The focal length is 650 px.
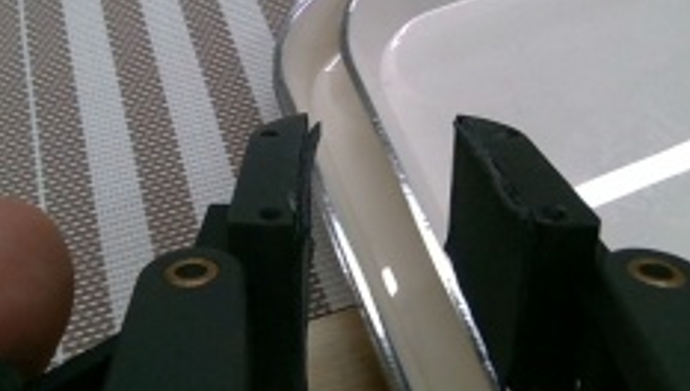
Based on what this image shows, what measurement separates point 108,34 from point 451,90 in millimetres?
100

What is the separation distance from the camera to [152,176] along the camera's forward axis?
15.8 cm

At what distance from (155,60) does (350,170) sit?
0.075m

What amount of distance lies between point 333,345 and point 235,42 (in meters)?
0.091

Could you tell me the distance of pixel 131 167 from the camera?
0.160 meters

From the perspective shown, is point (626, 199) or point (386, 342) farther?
point (626, 199)

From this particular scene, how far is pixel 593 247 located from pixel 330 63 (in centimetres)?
9.8

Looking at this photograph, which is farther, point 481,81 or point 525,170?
point 481,81

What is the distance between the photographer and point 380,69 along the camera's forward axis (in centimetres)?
16.7

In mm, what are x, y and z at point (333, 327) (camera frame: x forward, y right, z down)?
(142, -3, 28)

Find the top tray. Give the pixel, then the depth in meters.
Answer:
[658, 75], 0.172 meters

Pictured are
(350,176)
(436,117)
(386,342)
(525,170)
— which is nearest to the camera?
(525,170)

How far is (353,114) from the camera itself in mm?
148

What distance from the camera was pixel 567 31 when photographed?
0.177m

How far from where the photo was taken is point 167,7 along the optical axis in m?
0.188

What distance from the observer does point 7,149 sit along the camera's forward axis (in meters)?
0.161

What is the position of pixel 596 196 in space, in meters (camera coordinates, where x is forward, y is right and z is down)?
(0.152, 0.059, 0.000)

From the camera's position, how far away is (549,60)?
0.173 metres
